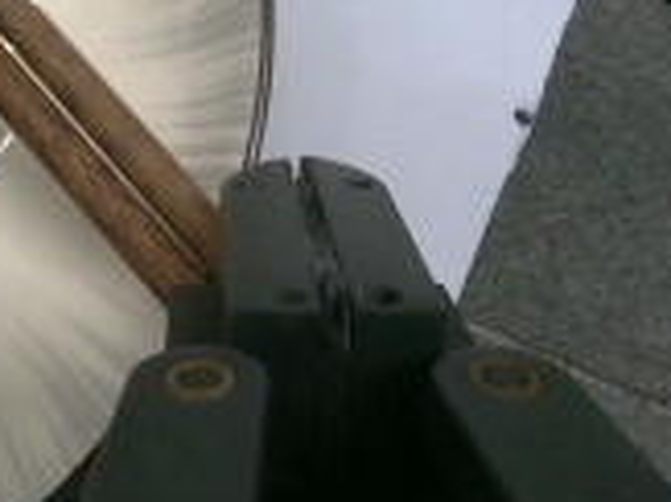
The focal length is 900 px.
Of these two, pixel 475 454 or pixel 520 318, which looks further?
pixel 520 318

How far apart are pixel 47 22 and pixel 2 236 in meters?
0.04

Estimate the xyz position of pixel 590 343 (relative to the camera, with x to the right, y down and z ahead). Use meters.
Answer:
(0.231, 0.083, 0.868)

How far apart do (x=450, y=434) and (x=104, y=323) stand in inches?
3.09

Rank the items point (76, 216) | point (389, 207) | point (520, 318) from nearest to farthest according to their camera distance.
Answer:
point (389, 207), point (76, 216), point (520, 318)

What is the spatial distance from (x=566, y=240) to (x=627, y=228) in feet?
0.20

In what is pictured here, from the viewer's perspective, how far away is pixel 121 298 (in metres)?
0.14

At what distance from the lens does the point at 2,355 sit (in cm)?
13.5

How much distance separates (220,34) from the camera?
0.435 feet

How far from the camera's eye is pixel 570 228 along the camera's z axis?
0.87 metres

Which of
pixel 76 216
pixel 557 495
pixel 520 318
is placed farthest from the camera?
pixel 520 318

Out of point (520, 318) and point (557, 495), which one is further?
point (520, 318)

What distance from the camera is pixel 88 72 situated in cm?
10.5

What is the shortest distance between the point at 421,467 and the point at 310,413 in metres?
0.01

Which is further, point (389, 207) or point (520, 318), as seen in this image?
point (520, 318)

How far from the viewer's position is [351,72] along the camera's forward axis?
161 mm

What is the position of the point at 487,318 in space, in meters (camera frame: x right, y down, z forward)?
(0.135, 0.060, 0.848)

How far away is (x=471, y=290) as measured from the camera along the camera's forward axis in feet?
2.78

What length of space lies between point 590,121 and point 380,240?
83.4 centimetres

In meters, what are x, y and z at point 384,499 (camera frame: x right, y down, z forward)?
(0.004, 0.022, 0.084)

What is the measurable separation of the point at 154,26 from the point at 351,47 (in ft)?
0.13

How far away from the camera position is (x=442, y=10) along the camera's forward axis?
0.544 feet

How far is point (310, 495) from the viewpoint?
0.275 feet
